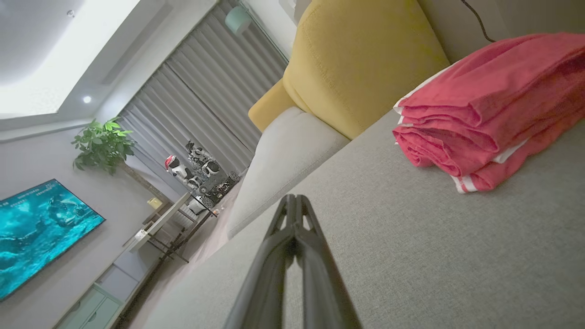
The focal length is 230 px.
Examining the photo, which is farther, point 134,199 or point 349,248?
point 134,199

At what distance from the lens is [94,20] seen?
2.23 metres

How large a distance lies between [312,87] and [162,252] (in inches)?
106.86

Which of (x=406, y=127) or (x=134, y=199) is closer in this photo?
(x=406, y=127)

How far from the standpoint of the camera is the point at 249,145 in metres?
3.89

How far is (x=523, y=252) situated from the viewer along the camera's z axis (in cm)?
15.7

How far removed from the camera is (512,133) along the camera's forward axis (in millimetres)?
188

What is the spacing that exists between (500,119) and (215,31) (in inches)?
159.10

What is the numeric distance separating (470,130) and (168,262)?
10.331 feet

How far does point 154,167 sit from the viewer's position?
3933mm

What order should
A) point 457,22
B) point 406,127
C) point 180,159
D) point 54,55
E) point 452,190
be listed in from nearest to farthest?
1. point 452,190
2. point 406,127
3. point 457,22
4. point 54,55
5. point 180,159

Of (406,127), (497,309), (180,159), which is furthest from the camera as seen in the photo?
(180,159)

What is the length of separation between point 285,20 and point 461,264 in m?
2.16

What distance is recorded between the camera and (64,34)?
6.932ft

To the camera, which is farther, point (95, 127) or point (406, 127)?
point (95, 127)

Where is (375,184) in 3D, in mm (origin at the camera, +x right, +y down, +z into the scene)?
(115, 3, 316)

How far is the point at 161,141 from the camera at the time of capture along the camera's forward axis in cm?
379.3

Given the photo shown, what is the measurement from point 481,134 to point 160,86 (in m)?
4.28

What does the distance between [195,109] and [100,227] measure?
213.2 cm

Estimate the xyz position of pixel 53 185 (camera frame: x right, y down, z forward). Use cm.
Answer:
(-260.4, 3.0, 233.2)

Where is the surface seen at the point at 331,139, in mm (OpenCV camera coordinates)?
(131, -148, 776)

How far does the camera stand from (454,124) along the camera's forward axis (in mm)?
215

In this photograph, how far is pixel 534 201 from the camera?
0.17m
